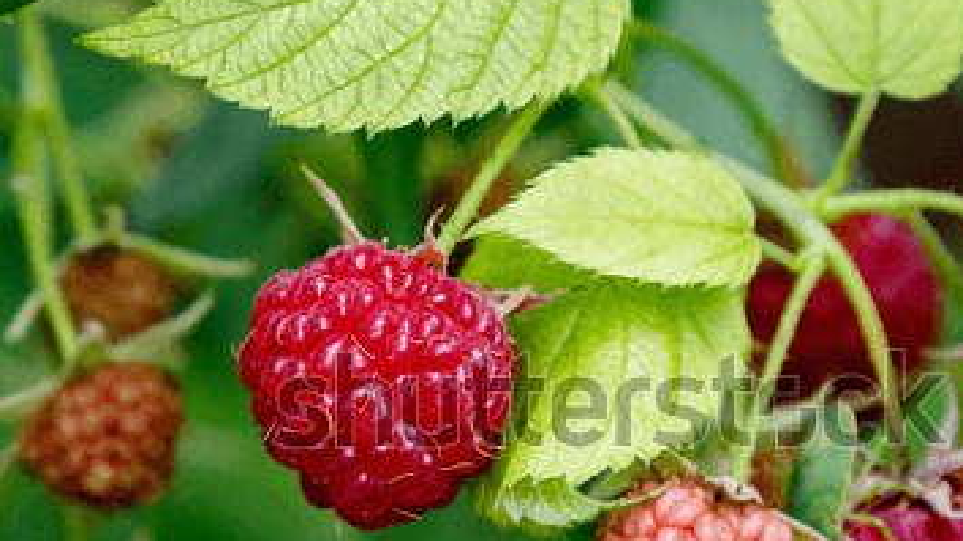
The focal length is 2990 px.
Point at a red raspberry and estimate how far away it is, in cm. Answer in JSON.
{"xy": [379, 381], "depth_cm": 19.9}
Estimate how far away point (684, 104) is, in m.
0.314
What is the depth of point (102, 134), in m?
0.307
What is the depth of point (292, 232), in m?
0.297
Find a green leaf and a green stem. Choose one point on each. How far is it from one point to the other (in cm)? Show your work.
Green leaf: at (390, 6), depth ≈ 20.5 cm
Green stem: at (39, 202), depth ≈ 23.8 cm
Offset in the image plane ≈ 3.2 cm
Depth offset = 23.8 - 20.5 = 3.3 cm
Distance = √(offset in the image plane² + depth offset²) = √(3.2² + 3.3²) = 4.6 cm
